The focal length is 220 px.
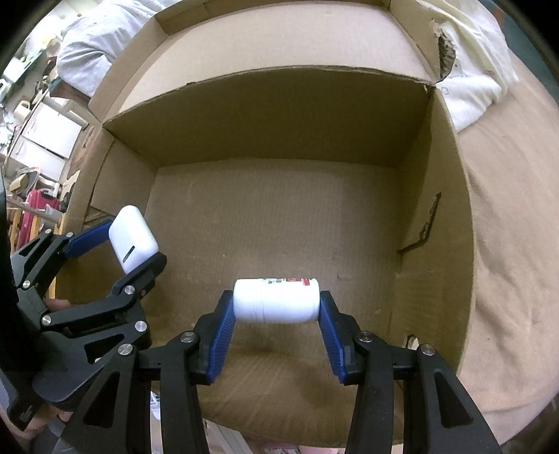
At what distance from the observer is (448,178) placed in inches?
3.08

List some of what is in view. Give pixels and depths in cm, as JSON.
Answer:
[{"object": "brown cardboard box", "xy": [433, 217], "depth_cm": 9.8}, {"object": "open cardboard box", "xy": [280, 115], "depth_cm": 13.3}, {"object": "white plastic pill bottle", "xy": [276, 300], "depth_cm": 10.5}]

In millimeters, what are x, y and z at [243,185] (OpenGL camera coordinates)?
(-33, 54, -196)

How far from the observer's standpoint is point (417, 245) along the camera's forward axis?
0.121 meters

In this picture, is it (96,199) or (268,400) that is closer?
(268,400)

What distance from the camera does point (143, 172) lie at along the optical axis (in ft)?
0.683

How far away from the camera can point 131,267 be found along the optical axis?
5.29 inches

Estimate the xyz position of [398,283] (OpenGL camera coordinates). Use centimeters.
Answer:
(9.3, -3.1, -14.5)

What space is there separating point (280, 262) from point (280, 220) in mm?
36

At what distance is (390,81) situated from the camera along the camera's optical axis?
0.269 feet

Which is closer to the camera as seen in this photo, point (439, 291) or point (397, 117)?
point (439, 291)

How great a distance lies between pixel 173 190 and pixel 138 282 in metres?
0.132

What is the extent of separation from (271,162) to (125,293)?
164 millimetres

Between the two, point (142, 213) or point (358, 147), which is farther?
point (142, 213)

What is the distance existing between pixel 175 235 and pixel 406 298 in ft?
0.703

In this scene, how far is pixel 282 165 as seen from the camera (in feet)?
0.627

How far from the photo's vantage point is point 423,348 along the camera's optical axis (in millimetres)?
62

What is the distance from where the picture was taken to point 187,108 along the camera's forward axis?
12.9cm
